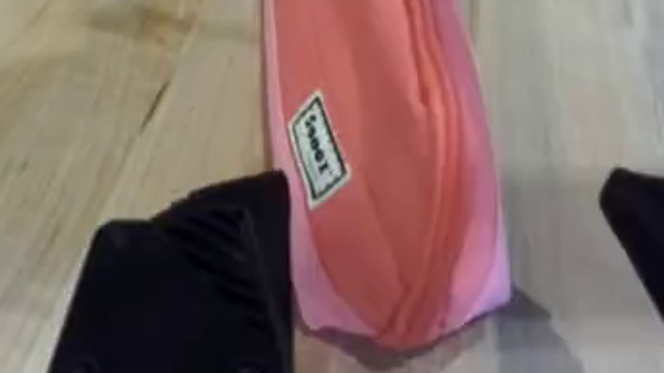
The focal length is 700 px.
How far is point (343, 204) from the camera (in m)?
0.23
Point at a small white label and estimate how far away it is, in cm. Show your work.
Position in the image: (318, 152)
Endpoints: (306, 104), (331, 195)
Size in the image = sqrt((331 - 306)^2 + (195 - 104)^2) = 94 px
Physical size: about 3.2 cm
Distance = focal length * physical size / size in the image = 700 * 3.2 / 94 = 23.8 cm
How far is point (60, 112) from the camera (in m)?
0.28
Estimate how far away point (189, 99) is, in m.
0.30
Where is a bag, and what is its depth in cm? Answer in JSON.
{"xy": [378, 114], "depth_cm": 22.1}
